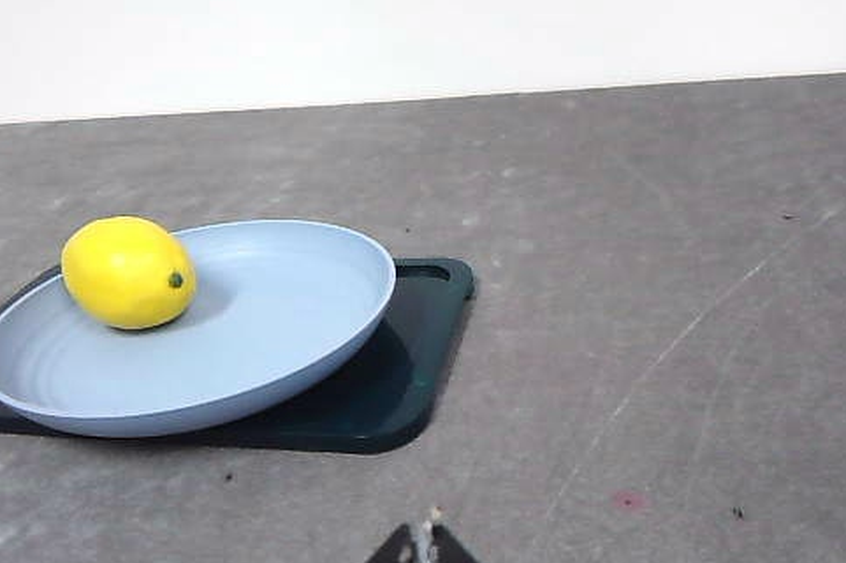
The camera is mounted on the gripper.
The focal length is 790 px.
(1) need width of the lemon
Measure in meters.
Solution: 0.064
(2) depth of the light blue plate
Measure in meters.
Solution: 0.426
